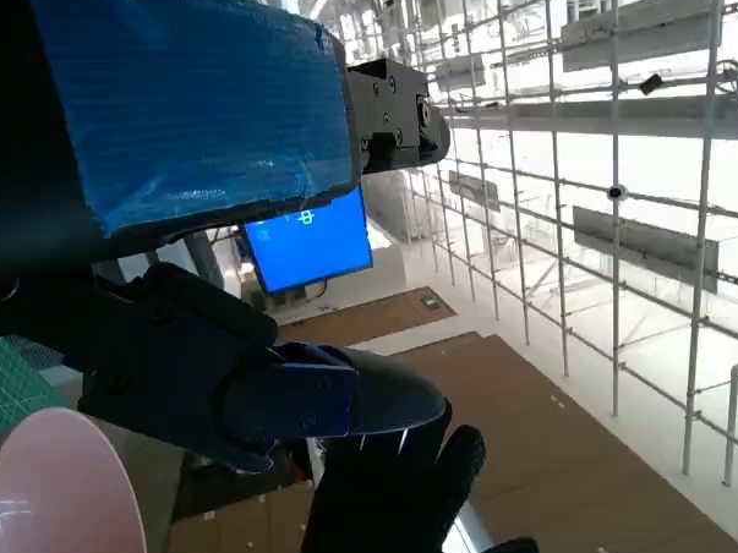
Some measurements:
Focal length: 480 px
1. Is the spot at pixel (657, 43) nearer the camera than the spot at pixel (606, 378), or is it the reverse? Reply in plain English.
The spot at pixel (657, 43), I think.
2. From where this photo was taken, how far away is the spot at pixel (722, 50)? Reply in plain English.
About 6.6 feet.
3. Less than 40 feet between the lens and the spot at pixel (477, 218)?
Yes
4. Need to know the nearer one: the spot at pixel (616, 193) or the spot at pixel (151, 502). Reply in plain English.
Looks like the spot at pixel (151, 502).
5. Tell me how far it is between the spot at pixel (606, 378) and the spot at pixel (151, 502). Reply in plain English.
I'd say 9.0 feet.
